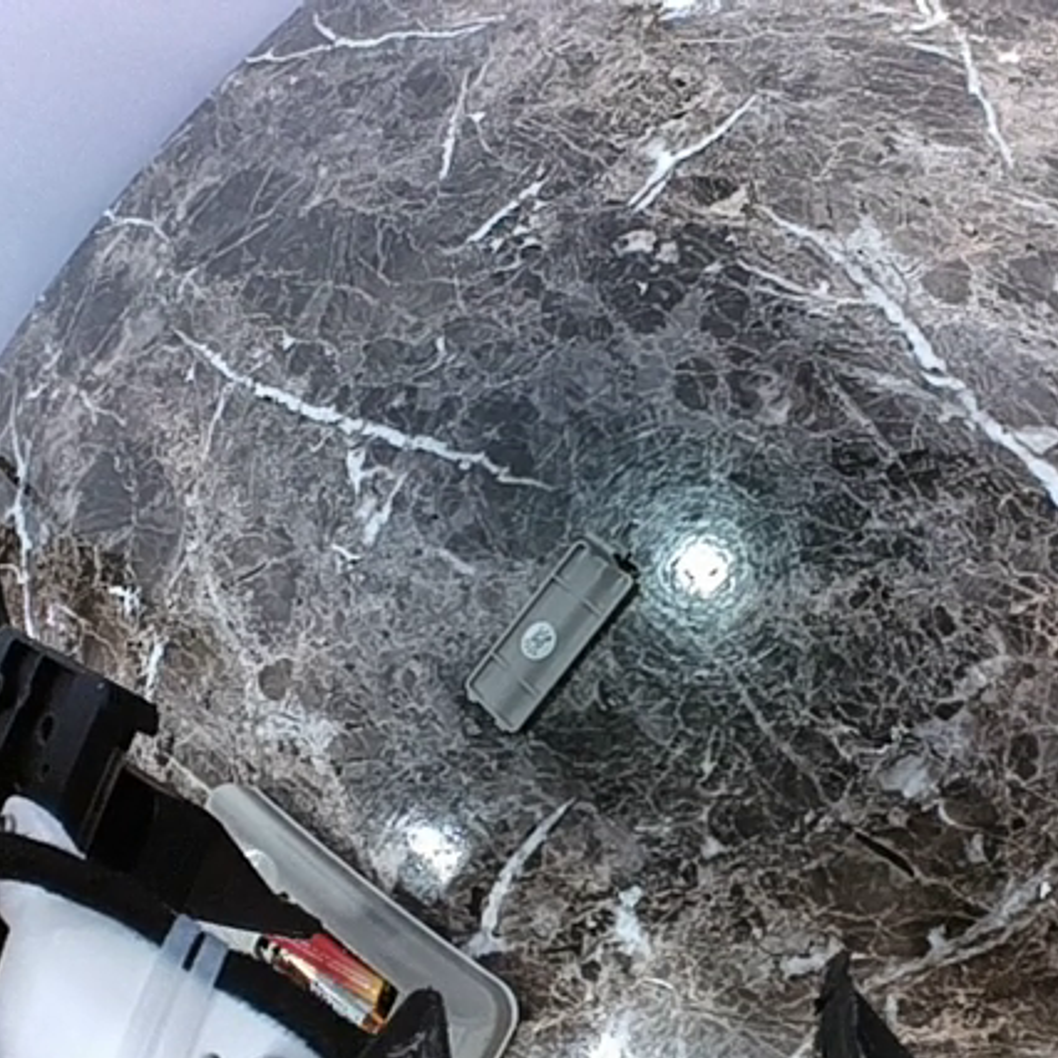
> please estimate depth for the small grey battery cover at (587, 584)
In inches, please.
9.6 inches
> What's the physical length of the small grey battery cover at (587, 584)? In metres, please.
0.057 metres
